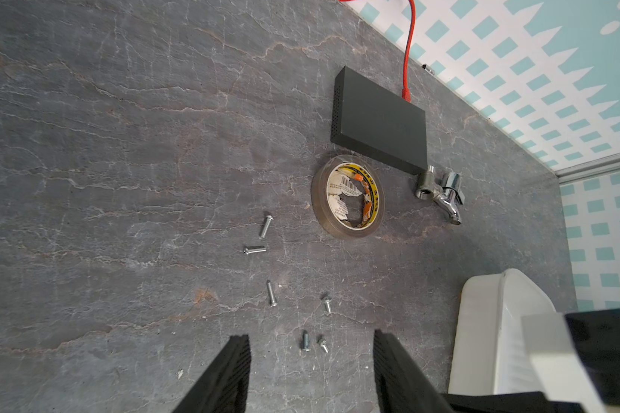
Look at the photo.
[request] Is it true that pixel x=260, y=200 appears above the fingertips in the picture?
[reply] Yes.
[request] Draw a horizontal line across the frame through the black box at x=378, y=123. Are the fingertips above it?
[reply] No.
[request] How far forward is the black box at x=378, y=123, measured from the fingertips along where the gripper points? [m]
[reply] It's 0.298 metres.
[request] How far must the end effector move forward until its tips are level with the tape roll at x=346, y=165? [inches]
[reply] Still 9.6 inches.
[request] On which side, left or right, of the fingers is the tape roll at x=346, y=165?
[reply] Going by the photo, right.
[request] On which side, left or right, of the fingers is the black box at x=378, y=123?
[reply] Right, as far as I can tell.
